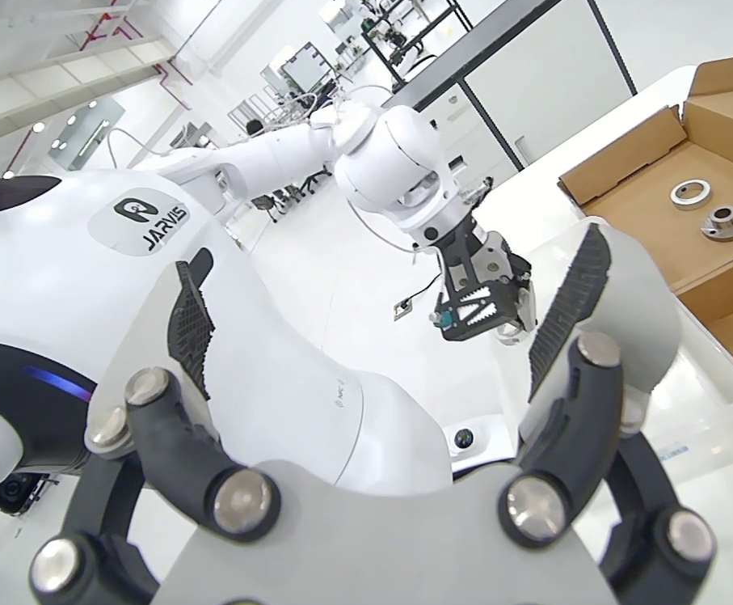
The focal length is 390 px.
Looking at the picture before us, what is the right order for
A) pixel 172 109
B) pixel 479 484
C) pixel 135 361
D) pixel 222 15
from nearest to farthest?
1. pixel 479 484
2. pixel 135 361
3. pixel 222 15
4. pixel 172 109

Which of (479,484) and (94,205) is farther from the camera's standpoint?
(94,205)

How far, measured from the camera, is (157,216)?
362mm

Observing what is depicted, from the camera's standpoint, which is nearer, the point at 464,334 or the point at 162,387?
the point at 162,387

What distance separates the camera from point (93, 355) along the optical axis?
0.997 ft

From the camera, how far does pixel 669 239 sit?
49.5 centimetres

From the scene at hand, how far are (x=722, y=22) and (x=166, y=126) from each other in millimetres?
6396

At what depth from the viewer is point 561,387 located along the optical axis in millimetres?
74

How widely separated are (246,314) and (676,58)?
2.585 metres

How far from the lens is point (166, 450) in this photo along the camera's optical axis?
7.2cm

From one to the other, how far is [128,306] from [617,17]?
3668 millimetres

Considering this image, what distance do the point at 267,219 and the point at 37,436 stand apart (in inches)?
213.51

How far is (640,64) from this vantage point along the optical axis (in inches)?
76.24

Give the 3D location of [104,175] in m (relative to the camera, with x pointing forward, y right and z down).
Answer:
(0.375, -0.258, -0.122)

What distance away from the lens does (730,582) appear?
29.5 cm

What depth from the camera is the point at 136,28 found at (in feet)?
17.594

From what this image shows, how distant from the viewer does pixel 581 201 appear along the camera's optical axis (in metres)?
0.629

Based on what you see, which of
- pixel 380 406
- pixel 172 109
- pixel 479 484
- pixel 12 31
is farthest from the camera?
pixel 172 109

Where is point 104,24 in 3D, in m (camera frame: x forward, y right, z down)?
(5.109, -3.824, -3.939)

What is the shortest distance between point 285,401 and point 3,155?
6.650 meters

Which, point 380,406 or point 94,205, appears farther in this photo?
point 380,406

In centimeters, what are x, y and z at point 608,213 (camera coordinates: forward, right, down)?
(59.2, 39.4, -13.9)

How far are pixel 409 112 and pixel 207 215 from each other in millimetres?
242
